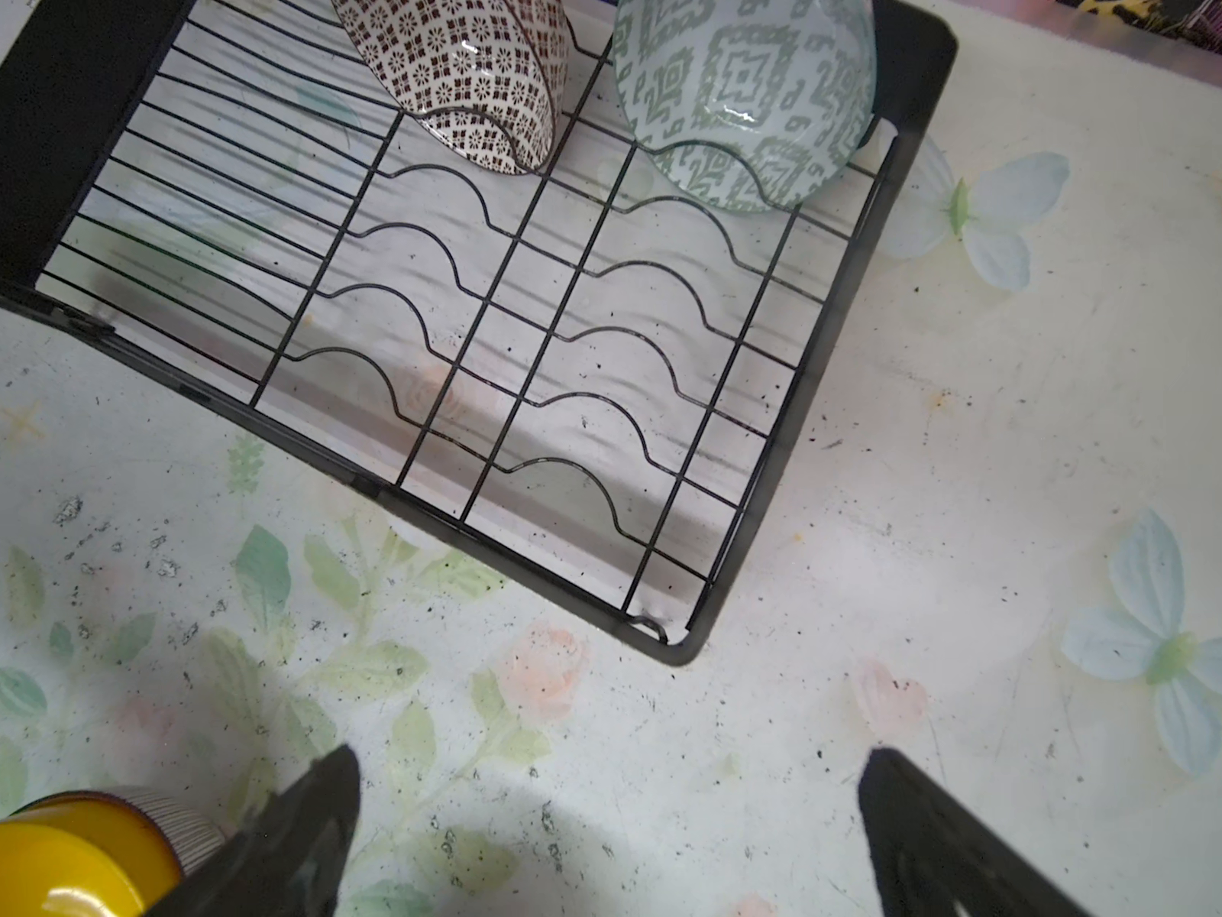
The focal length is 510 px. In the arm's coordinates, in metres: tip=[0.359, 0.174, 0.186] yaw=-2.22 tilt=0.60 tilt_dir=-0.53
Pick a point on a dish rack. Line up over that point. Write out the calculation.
Dish rack: at (541, 354)
Going straight down, the gripper lands at: (631, 635)
Offset right in the image ≈ -0.047 m
Offset up in the image ≈ 0.138 m
Image right, in the arm's axes = (cos(yaw), sin(yaw)) = (cos(-2.22), sin(-2.22)) = (-0.605, -0.797)
Image up, in the arm's axes = (-sin(yaw), cos(yaw)) = (0.797, -0.605)
Move = offset right × image right + offset up × image up = -0.047 × (-0.605, -0.797) + 0.138 × (0.797, -0.605) = (0.138, -0.046) m
New position = tip + move = (0.359, 0.174) + (0.138, -0.046) = (0.497, 0.128) m
Distance to move = √(0.138² + (-0.046)²) = 0.145 m
Lined up before moving (within 0.02 m)? 0.145 ≥ 0.02, so no
